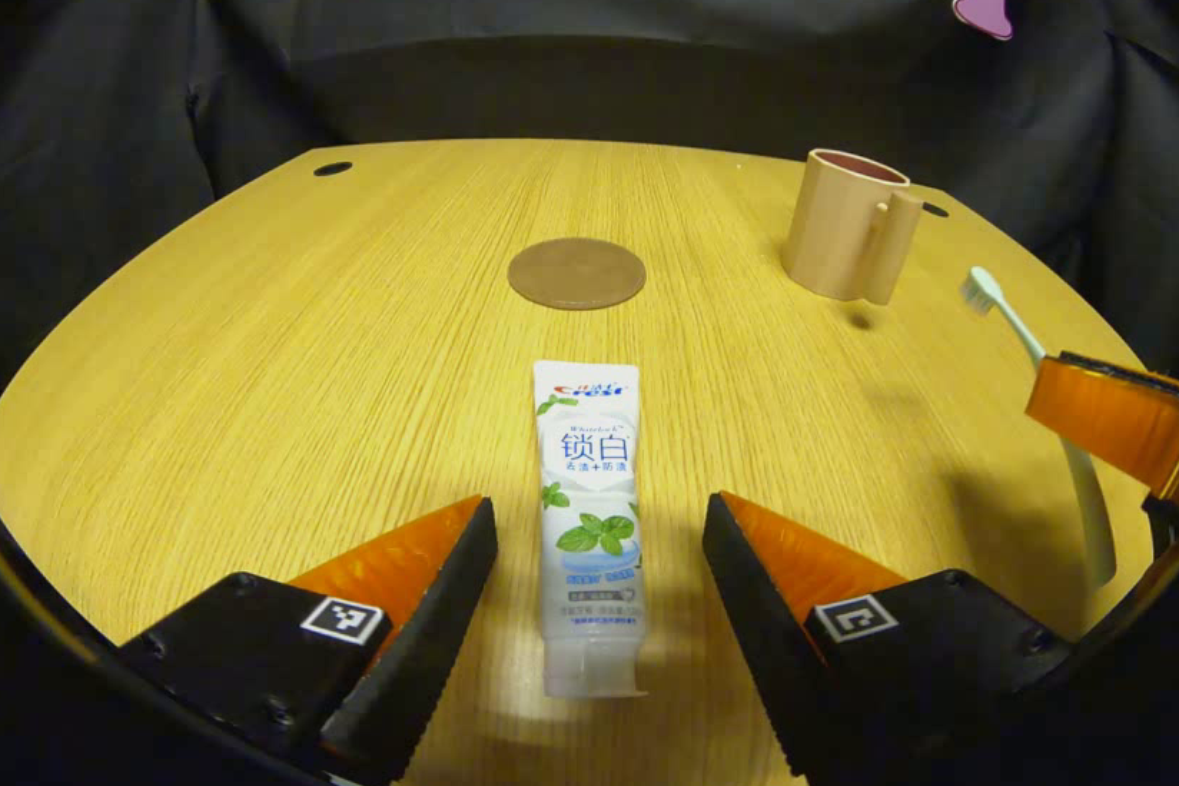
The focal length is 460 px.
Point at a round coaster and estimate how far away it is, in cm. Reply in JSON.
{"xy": [575, 271], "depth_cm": 30.0}
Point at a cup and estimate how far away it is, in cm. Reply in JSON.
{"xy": [856, 206], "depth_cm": 24.3}
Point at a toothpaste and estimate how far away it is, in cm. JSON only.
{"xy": [594, 622], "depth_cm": 11.4}
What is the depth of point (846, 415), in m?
0.205
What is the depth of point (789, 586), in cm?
9.0
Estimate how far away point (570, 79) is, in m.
0.515
